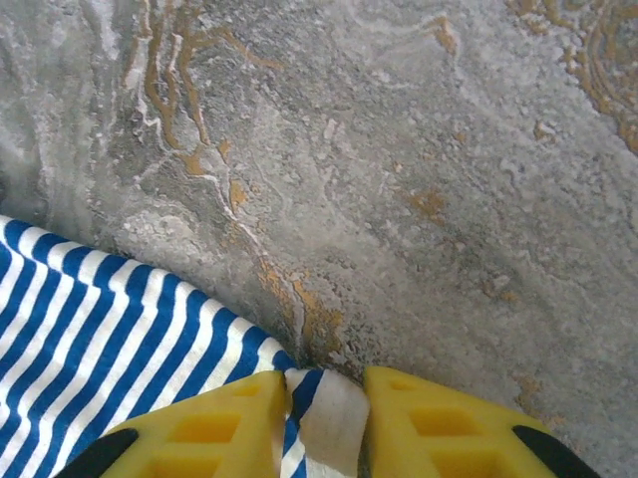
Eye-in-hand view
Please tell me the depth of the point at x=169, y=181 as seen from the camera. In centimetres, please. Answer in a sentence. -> Relative to the camera, the point at x=169, y=181 sits at a depth of 10.7 cm.
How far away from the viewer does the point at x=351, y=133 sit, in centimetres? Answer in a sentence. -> Seen from the camera, the point at x=351, y=133 lies at a depth of 9.4 cm.
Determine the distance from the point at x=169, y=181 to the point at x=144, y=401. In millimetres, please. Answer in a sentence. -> The distance separating the point at x=169, y=181 and the point at x=144, y=401 is roughly 61 mm.
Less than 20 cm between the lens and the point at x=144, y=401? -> Yes
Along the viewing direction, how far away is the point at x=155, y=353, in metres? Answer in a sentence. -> The estimated depth of the point at x=155, y=353 from the camera is 0.105 m.
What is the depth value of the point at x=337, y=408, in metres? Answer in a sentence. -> The point at x=337, y=408 sits 0.083 m from the camera.
